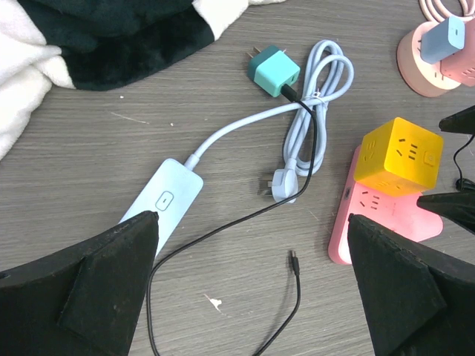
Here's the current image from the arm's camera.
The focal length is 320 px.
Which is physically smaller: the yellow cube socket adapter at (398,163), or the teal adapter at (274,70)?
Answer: teal adapter
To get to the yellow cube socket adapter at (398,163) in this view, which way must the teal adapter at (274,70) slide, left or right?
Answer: right
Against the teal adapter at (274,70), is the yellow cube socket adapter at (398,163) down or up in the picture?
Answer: down
